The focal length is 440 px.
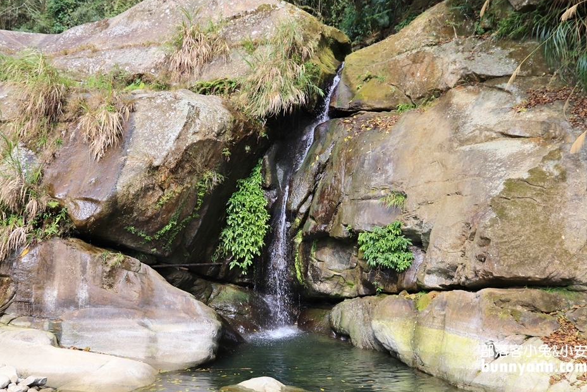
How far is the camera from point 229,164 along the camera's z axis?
27.2ft

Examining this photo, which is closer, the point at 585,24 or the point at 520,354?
the point at 520,354

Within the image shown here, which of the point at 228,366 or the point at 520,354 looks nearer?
the point at 520,354

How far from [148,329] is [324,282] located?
326 centimetres

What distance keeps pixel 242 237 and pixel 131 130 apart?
2842 mm

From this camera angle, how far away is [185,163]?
7.49 metres

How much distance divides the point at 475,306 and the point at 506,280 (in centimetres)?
54

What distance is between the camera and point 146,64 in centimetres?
1011

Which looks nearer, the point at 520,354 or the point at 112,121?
the point at 520,354

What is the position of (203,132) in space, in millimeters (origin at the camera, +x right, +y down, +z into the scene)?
(-1562, -1103, 7643)

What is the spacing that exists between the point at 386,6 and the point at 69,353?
10.6m

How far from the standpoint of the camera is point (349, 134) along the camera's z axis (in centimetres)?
863

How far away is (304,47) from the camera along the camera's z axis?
30.4ft

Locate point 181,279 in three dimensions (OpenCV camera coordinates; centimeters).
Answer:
(-208, 155, 815)

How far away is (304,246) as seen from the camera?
28.2 ft

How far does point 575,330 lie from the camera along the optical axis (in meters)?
5.02

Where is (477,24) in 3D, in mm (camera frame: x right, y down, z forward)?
(3480, -3238, 8350)

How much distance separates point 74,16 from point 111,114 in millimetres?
9841

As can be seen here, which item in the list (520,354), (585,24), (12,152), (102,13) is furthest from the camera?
(102,13)

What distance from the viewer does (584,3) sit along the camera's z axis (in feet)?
21.2

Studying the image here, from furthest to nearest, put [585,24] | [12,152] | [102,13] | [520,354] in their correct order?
[102,13] → [12,152] → [585,24] → [520,354]

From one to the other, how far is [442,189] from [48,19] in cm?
1480

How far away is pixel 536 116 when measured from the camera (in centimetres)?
667
